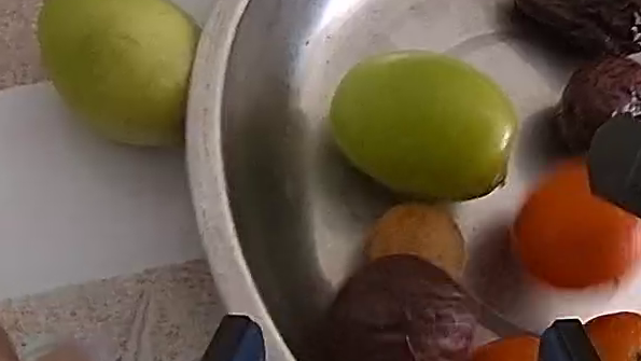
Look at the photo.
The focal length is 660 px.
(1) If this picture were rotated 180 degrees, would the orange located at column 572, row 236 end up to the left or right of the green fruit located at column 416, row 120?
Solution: left
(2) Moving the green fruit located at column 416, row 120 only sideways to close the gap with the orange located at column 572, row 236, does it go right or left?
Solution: right
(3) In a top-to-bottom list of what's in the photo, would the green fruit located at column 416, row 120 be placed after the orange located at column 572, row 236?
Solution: no
